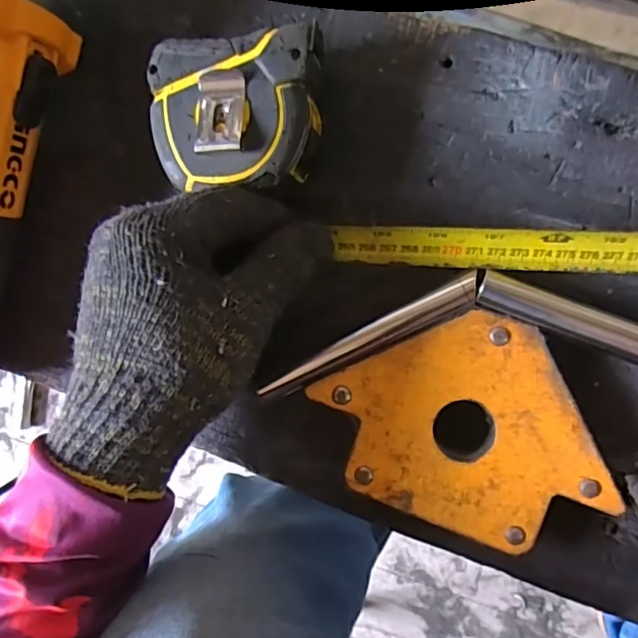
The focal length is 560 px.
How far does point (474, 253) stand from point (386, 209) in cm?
5.1

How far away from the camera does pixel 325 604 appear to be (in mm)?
315

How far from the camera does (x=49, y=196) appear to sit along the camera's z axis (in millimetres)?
317

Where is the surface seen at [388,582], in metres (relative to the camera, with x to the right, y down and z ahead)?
(0.085, 0.322, 0.688)

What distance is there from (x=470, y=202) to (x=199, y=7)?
176 millimetres

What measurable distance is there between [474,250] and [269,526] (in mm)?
181

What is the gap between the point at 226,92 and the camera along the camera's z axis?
25.7cm

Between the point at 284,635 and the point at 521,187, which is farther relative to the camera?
the point at 521,187

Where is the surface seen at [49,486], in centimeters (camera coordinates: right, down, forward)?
(-10.3, 6.4, 21.6)

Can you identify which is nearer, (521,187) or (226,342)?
(226,342)

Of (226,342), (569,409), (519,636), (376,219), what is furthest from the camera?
(519,636)

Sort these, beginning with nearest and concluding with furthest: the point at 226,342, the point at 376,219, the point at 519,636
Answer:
the point at 226,342, the point at 376,219, the point at 519,636

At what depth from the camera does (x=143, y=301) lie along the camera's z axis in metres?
0.222

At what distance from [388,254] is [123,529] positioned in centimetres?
16.7

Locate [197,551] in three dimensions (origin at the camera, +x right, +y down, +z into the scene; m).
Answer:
(-0.058, 0.110, 0.267)

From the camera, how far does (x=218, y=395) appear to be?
235 millimetres

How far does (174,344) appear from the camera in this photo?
8.78 inches

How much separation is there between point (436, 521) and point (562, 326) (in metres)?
0.108

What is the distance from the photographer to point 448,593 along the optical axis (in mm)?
677

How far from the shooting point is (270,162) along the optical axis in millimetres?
258

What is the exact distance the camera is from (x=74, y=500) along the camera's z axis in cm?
21.6

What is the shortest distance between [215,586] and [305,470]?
0.243 feet

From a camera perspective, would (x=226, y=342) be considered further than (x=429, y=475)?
No
